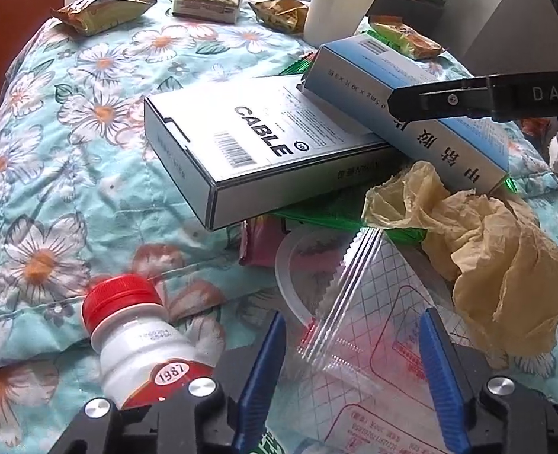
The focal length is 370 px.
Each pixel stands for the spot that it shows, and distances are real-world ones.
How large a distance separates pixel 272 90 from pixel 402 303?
0.472 feet

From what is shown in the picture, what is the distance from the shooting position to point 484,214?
0.16m

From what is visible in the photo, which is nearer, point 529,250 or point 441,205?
point 529,250

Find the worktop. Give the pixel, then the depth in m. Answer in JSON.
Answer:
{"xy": [57, 184], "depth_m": 0.197}

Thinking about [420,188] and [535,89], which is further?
[420,188]

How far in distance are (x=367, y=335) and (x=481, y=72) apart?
1.62 metres

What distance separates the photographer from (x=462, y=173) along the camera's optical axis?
0.19 metres

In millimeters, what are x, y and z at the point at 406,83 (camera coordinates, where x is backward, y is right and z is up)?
(-195, 73, 87)

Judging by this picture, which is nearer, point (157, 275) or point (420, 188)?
point (420, 188)

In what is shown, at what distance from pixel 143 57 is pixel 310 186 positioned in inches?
8.46

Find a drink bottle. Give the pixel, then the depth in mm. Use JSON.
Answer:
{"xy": [146, 345], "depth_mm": 132}

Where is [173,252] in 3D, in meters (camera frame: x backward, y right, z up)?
(-0.197, -0.059, -0.014)

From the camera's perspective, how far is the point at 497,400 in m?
0.06

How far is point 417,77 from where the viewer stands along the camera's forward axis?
0.21 meters

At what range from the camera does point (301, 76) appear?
0.701ft

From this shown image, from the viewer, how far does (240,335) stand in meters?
0.18

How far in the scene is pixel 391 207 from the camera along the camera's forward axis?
0.547 ft

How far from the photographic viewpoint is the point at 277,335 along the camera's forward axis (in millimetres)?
109

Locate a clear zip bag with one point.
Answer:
(371, 327)

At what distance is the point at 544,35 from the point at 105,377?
1899 mm
